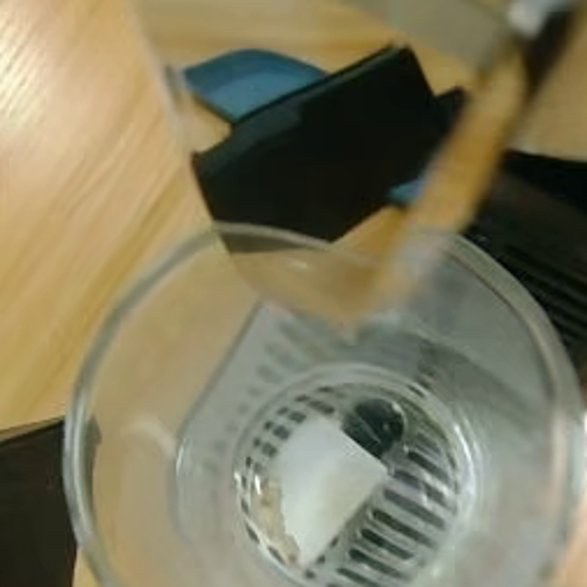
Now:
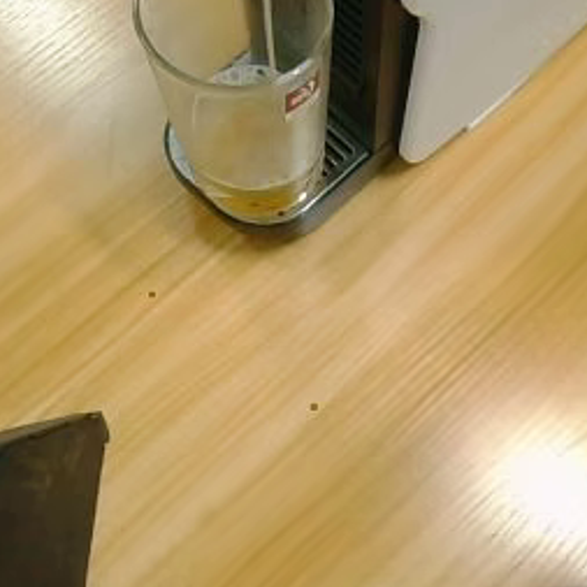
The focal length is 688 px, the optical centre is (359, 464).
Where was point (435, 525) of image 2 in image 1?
out of view
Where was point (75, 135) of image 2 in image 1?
hidden
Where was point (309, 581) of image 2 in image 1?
out of view
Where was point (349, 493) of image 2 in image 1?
out of view
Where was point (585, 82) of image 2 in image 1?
out of view
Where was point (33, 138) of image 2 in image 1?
out of view
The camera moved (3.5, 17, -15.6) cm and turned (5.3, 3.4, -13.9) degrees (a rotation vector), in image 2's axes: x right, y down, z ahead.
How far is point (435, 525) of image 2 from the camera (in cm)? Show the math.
Match in image 1: out of view, so can't triangulate
Estimated depth ≈ 32.3 cm
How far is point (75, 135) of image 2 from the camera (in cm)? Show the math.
Match in image 1: hidden, so can't triangulate
Estimated depth ≈ 35.3 cm
